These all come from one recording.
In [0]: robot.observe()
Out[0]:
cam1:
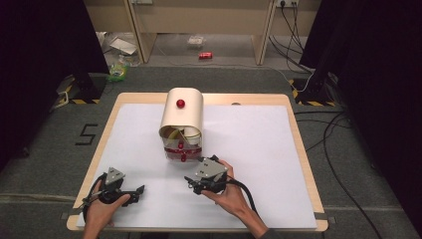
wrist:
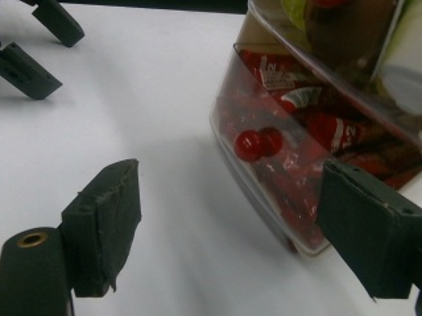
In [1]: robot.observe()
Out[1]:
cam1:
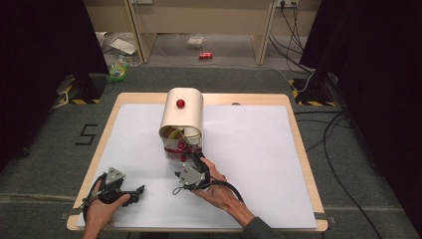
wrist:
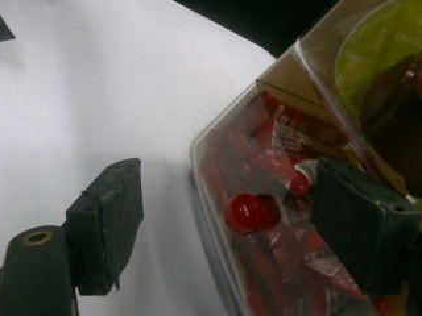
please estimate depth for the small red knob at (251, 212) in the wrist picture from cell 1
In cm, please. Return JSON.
{"value_cm": 11.8}
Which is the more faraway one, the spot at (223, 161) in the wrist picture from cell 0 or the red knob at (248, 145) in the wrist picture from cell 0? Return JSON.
{"value": "spot at (223, 161) in the wrist picture from cell 0"}
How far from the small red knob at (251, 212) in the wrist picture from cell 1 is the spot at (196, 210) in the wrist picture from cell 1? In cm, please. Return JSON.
{"value_cm": 7.1}
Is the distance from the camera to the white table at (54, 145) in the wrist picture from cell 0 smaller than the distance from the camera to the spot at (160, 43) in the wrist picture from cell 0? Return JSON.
{"value": true}
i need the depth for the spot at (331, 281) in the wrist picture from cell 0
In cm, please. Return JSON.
{"value_cm": 17.6}
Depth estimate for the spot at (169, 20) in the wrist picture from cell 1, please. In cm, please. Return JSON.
{"value_cm": 31.2}
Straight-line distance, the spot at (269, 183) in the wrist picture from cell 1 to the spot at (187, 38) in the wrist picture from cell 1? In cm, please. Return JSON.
{"value_cm": 23.8}
